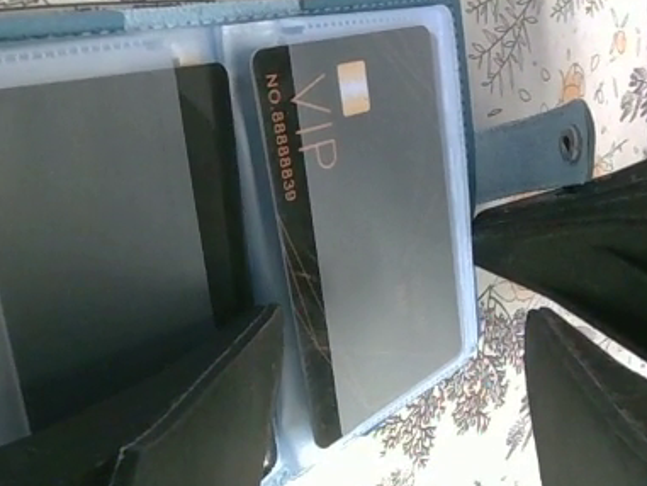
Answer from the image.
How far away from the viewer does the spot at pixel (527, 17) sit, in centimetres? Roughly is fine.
22
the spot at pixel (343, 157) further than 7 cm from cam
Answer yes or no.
Yes.
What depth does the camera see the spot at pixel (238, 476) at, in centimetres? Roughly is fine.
12
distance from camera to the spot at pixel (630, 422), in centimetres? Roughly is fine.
8
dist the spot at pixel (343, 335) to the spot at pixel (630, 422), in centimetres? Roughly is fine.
8
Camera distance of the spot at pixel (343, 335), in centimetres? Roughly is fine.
16
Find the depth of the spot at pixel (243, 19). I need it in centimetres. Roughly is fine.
14
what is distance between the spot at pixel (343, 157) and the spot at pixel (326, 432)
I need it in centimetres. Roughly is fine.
6
